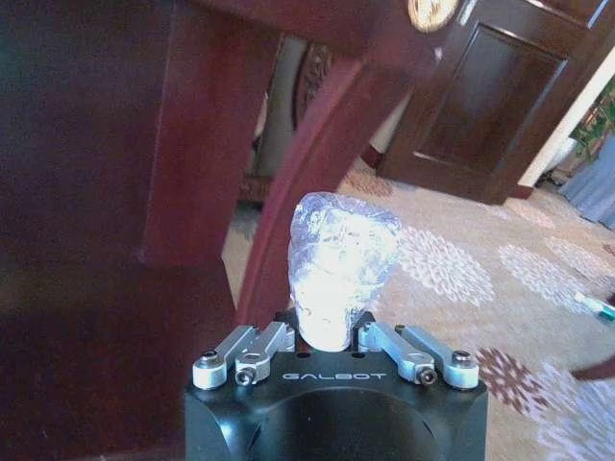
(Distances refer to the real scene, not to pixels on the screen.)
- Distance from pixel (390, 174) to pixel (318, 35)?
- 1.80 metres.
- Distance from pixel (528, 332) to pixel (482, 256)?
- 0.43 metres.
- Distance from pixel (526, 138) to pixel (202, 279)?
- 1.91 metres.
